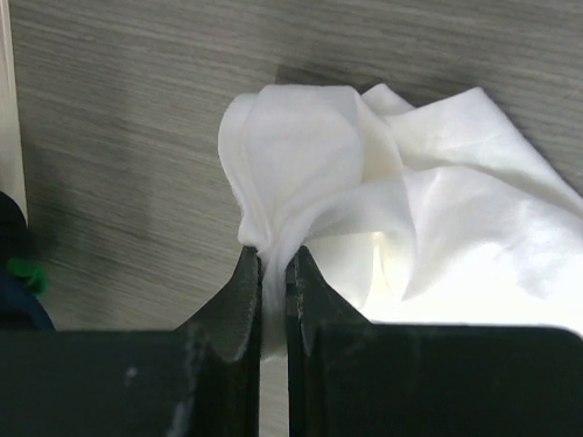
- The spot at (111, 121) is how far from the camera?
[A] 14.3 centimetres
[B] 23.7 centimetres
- [B] 23.7 centimetres
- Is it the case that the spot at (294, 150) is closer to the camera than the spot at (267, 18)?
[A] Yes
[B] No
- [A] Yes
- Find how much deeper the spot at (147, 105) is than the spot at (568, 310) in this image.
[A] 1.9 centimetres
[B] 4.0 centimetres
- [B] 4.0 centimetres
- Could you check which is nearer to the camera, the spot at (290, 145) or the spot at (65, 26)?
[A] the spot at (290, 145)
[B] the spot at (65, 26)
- [A] the spot at (290, 145)
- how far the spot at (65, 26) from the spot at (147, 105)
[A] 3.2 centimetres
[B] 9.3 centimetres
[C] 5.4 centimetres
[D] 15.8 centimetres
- [C] 5.4 centimetres
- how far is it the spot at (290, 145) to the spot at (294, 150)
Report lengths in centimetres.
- 0.3 centimetres.
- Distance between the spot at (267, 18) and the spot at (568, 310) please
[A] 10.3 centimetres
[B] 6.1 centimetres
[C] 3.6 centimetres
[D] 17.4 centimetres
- [D] 17.4 centimetres
